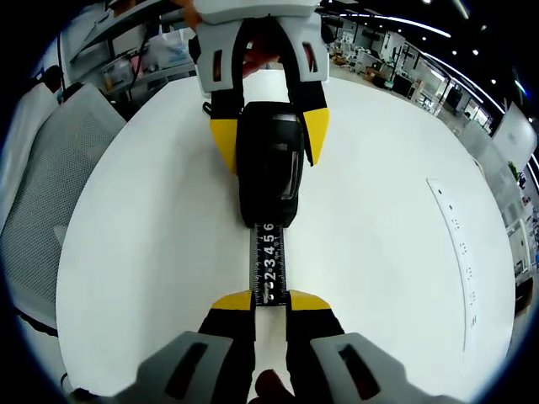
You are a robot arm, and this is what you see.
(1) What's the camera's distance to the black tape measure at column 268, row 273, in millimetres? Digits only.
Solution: 124
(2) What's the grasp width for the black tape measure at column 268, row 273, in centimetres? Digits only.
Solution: 2.4
